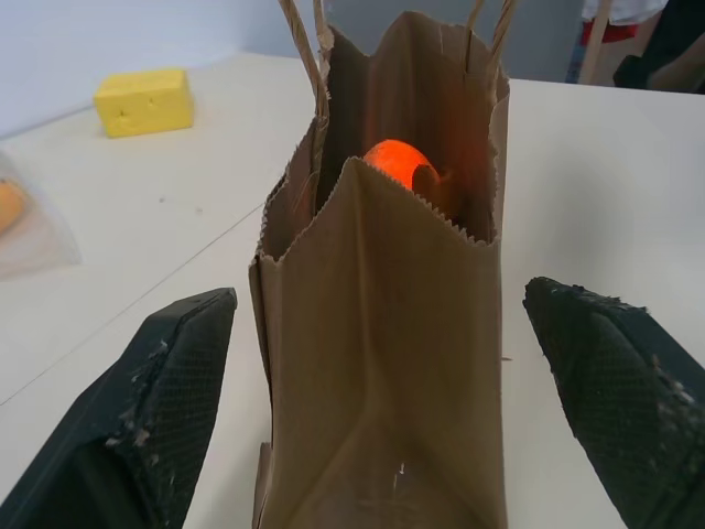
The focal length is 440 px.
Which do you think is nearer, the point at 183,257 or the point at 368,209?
the point at 368,209

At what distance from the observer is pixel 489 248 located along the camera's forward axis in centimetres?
8.6

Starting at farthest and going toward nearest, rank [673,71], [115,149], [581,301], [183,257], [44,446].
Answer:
[673,71]
[115,149]
[183,257]
[581,301]
[44,446]

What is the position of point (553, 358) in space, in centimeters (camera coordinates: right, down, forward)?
(4.2, 1.9, 9.1)

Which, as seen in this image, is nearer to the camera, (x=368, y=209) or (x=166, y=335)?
(x=166, y=335)

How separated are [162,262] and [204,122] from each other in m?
0.284

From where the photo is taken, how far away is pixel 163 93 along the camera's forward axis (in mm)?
495

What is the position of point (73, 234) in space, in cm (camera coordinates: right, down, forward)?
(-22.9, -2.7, 35.6)

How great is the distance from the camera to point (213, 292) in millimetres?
97

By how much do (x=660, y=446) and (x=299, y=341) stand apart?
0.069 m

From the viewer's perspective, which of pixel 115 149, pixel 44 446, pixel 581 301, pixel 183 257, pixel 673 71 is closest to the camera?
pixel 44 446

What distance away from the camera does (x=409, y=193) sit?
92 millimetres

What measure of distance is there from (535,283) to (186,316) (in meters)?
0.075

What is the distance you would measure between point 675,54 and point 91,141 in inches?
43.86

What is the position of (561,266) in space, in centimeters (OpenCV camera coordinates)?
(13.7, 0.0, 28.6)

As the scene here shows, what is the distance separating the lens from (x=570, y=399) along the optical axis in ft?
0.278

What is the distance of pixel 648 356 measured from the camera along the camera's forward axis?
64mm

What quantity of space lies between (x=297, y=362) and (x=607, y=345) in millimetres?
64

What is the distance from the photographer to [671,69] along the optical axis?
908mm

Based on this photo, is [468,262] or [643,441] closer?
[643,441]

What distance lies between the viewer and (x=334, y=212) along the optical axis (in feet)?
0.309

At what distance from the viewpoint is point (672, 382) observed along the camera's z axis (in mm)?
60

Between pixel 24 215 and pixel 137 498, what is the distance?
41.6cm
